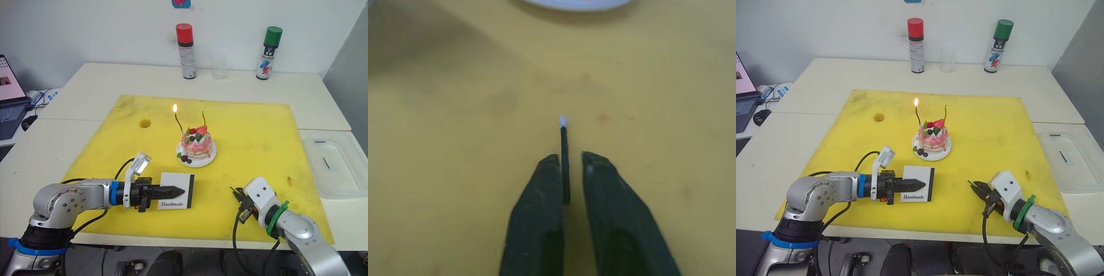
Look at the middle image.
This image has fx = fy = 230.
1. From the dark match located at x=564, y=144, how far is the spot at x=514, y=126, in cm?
2.6 cm.
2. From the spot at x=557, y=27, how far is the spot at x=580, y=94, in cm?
6.1 cm.
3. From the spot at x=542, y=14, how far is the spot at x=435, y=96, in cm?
9.7 cm.
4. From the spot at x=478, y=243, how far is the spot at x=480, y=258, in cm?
0.5 cm.
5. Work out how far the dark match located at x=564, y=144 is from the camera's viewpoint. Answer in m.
0.103 m.
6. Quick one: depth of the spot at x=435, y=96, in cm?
11.6 cm.
